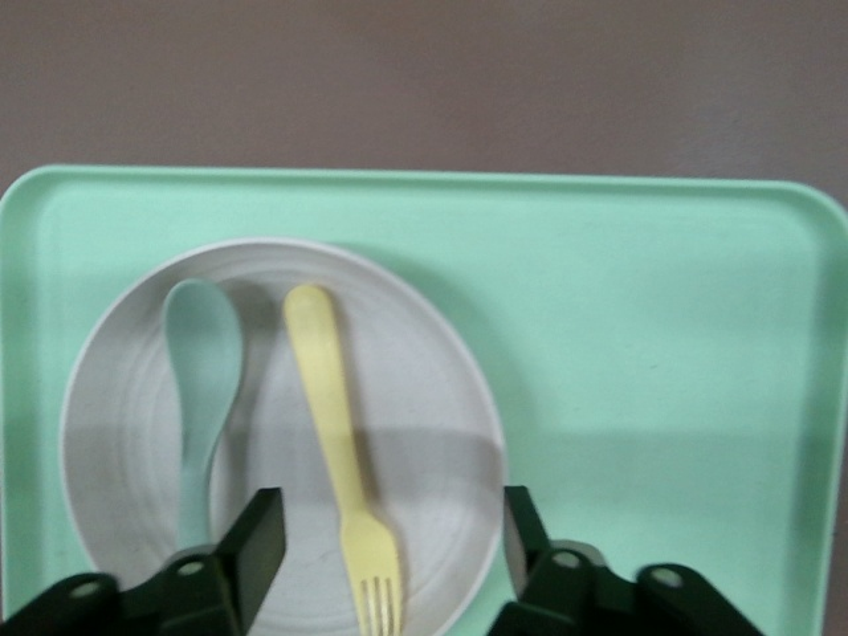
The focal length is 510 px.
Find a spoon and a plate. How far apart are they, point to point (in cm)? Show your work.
Spoon: at (204, 338), depth ≈ 22.4 cm
Plate: at (428, 424), depth ≈ 23.1 cm
Difference in the image plane ≈ 10.6 cm
Depth difference = 23.1 − 22.4 = 0.7 cm
Total distance = √(difference in the image plane² + depth difference²) = √(10.6² + 0.7²) = 10.6 cm
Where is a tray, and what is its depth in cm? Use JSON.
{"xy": [652, 323], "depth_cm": 21.9}
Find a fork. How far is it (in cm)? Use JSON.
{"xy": [369, 549], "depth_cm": 23.2}
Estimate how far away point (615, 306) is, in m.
0.220
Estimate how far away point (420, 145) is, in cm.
22.8
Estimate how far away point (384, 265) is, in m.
0.231
